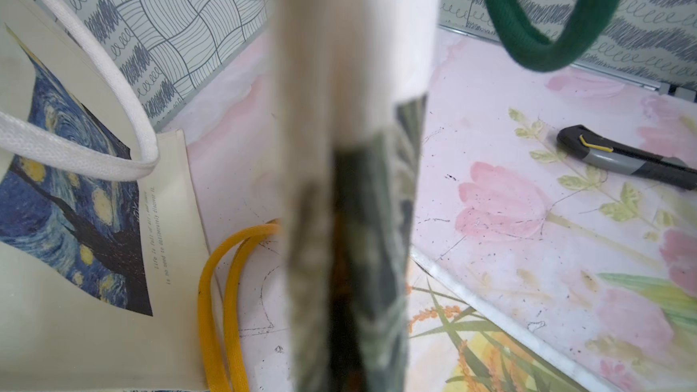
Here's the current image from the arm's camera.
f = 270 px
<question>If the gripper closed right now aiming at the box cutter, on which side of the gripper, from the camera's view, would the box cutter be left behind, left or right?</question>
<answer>right</answer>
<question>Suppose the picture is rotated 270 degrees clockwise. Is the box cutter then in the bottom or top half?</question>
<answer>top</answer>
